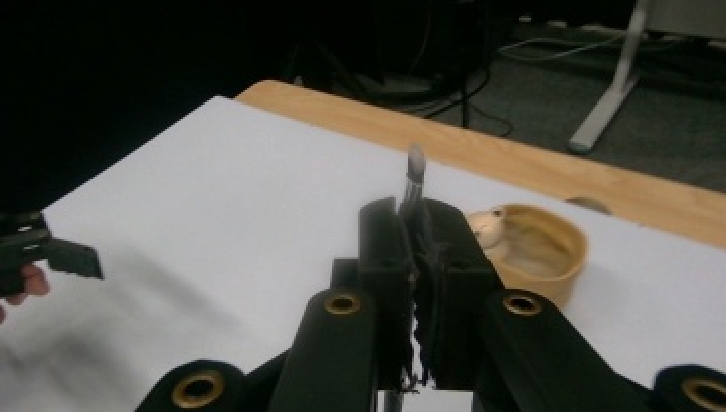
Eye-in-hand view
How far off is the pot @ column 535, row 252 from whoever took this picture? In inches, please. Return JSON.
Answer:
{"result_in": 13.4}
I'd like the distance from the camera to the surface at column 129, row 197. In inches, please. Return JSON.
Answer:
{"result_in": 21.0}
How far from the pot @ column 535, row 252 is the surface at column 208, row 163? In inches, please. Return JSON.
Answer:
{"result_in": 16.1}
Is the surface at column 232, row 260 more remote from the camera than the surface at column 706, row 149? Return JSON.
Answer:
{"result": false}
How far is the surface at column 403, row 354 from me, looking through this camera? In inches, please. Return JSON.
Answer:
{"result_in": 3.1}
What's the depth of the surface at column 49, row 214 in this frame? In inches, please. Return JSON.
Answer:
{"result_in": 20.9}
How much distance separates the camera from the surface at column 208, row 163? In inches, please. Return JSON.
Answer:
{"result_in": 22.0}
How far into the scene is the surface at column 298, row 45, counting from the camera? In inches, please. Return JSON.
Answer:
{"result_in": 62.1}
